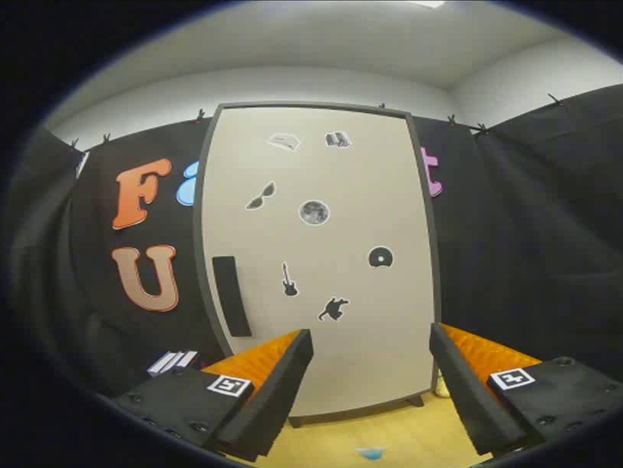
Under 40 centimeters from the camera, the dark vertical handle at (231, 296)? Format: JSON Answer: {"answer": true}
What distance is the tall pale cabinet at (319, 260) from the camera at? Give it in centimetres. Format: JSON Answer: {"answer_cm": 35.8}
Estimate depth: point (246, 266). Give it in centimetres. Format: JSON Answer: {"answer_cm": 34.2}
For this image, is the camera closer to point (445, 227) or not, when compared with point (395, 260)? Format: JSON Answer: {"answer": false}
How far is point (572, 185) from where the picture was taken? Give it in centimetres. Format: JSON Answer: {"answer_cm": 63.7}
How much is the distance from the dark vertical handle at (231, 296) to the tall pale cabinet at (319, 260)? Give it in centimetres. Format: JSON Answer: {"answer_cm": 13.7}
Please report how much more distance separates the camera from point (483, 183) than from point (334, 287). Give it in centimetres. Format: JSON Answer: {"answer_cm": 69.2}
